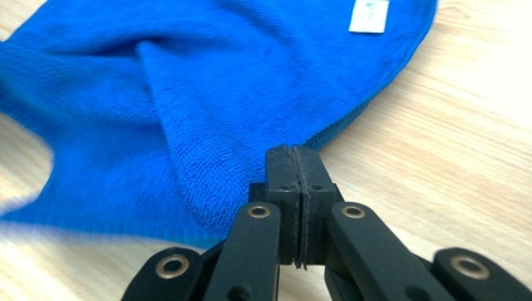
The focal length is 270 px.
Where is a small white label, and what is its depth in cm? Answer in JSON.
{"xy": [368, 21], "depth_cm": 18.2}
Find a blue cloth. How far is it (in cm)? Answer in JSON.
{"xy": [161, 87], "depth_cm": 15.9}
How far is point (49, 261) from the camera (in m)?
0.13
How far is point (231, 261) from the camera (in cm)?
5.3
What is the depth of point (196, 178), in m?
0.11
